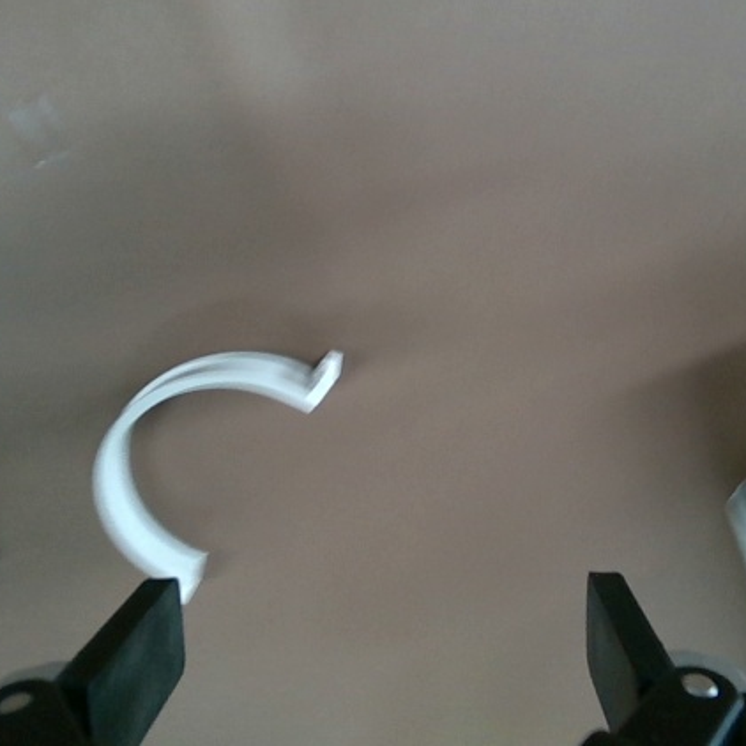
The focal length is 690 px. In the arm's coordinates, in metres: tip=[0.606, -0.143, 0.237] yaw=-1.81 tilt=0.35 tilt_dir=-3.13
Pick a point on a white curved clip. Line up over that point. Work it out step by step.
White curved clip: at (115, 474)
Spot straight below the gripper: (372, 264)
Error right in the picture ≈ -0.161 m
Error up in the picture ≈ -0.122 m
Picture right, in the arm's axes = (cos(yaw), sin(yaw)) = (cos(-1.81), sin(-1.81)) = (-0.237, -0.972)
Picture up, in the arm's axes = (-sin(yaw), cos(yaw)) = (0.972, -0.237)
Move = error right × picture right + error up × picture up = -0.161 × (-0.237, -0.972) + (-0.122) × (0.972, -0.237) = (-0.080, 0.185) m
New position = tip + move = (0.606, -0.143) + (-0.080, 0.185) = (0.526, 0.042) m
Length of the move = √((-0.080)² + 0.185²) = 0.202 m
Lined up to begin with (within 0.02 m)? 0.202 ≥ 0.02, so no
